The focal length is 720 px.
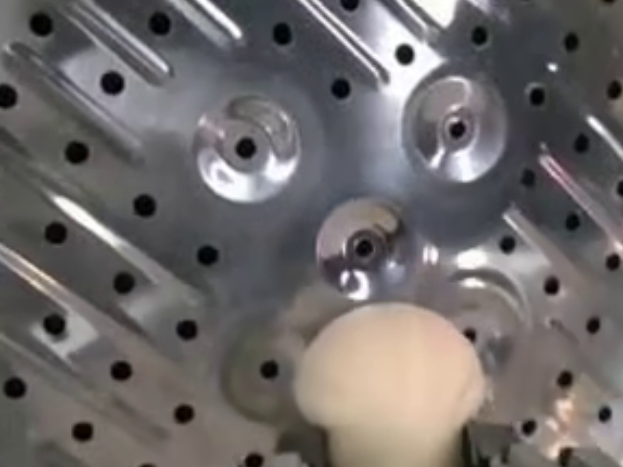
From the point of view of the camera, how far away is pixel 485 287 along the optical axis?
0.256 m

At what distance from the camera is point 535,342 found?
260 mm

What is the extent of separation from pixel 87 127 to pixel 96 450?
0.337 feet

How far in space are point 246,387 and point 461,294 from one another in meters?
0.083

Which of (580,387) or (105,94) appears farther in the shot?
(580,387)

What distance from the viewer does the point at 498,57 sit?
0.248 m

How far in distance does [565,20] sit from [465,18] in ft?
0.128

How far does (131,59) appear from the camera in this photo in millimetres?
226

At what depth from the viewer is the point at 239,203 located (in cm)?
23.6

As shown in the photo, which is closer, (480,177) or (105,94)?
(105,94)

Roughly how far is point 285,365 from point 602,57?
160mm

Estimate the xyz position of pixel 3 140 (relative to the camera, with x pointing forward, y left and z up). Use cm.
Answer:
(21.9, 9.0, 2.7)

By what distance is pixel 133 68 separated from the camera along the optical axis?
0.226m

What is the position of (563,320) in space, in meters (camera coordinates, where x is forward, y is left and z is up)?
(0.262, -0.095, -0.033)

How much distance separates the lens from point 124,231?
0.229m

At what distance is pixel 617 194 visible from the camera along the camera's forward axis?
26.3cm

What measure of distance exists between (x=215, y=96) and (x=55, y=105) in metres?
0.048

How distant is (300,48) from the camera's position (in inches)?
9.26

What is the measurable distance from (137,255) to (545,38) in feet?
0.519

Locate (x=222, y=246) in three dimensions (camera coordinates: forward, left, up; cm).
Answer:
(23.6, 2.8, -0.5)

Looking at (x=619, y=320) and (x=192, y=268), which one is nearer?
(x=192, y=268)
